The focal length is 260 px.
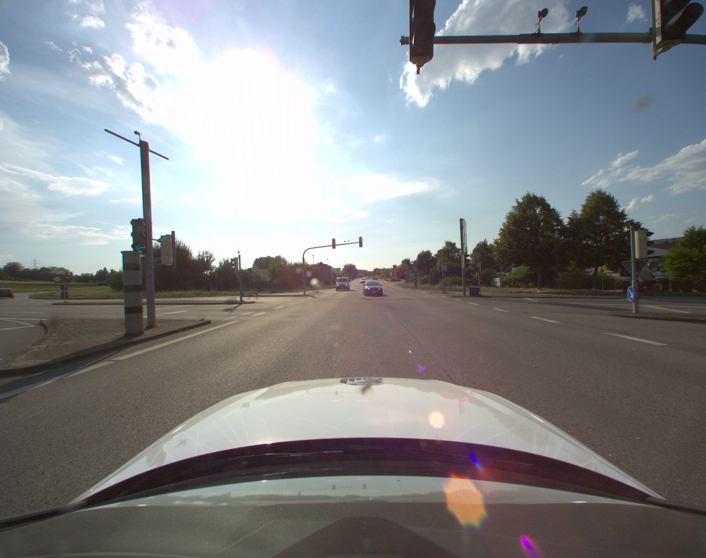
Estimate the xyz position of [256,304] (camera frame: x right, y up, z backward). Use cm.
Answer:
(-731, -190, -1908)

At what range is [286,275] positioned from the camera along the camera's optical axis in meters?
48.3

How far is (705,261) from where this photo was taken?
25.4 meters

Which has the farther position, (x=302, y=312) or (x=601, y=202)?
(x=601, y=202)

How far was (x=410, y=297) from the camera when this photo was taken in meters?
22.6

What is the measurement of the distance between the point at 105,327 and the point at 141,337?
3.51 m

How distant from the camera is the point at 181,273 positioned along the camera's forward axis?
43.6m

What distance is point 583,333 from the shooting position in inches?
279

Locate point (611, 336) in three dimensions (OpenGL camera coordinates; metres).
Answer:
(6.49, -1.48, -6.76)

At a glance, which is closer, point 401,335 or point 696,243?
point 401,335

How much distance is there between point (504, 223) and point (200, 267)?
46.1 m

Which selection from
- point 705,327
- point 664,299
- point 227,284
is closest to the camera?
point 705,327

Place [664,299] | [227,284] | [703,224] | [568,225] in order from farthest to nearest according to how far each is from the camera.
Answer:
[227,284] → [703,224] → [568,225] → [664,299]

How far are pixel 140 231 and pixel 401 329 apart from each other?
8.97 meters

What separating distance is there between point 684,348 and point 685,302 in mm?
15408

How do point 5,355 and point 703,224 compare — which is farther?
point 703,224

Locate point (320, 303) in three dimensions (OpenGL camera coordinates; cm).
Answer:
(-248, -176, -1776)

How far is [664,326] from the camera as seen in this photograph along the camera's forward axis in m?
8.13

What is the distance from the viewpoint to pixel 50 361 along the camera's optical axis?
5.08m

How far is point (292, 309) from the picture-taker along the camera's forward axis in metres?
14.7

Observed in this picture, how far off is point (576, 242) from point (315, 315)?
2546cm

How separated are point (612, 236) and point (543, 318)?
20.8 meters

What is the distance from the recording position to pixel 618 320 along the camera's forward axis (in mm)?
9395
